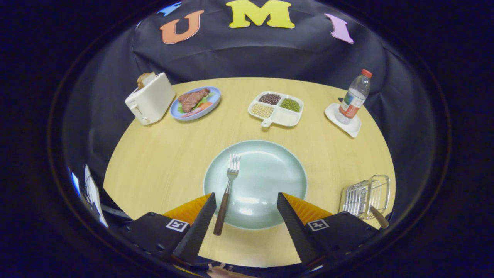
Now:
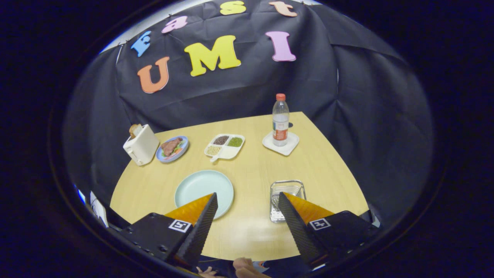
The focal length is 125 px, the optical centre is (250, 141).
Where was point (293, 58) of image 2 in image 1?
[351, 41]
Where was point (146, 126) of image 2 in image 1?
[162, 74]
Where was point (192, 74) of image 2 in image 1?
[231, 25]
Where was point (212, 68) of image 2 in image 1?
[258, 23]
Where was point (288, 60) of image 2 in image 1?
[347, 41]
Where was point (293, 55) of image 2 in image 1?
[352, 39]
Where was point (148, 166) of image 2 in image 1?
[157, 126]
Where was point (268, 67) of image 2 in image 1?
[325, 39]
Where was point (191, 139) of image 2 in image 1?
[223, 92]
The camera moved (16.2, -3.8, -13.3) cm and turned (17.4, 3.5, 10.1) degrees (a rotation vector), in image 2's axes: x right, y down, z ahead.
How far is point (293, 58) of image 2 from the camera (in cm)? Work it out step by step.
Same point in image 1: (351, 41)
Lens distortion: too large to triangulate
Estimated depth ≈ 61.7 cm
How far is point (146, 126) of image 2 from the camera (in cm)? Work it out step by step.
Same point in image 1: (162, 74)
Lens distortion: too large to triangulate
Estimated depth ≈ 49.9 cm
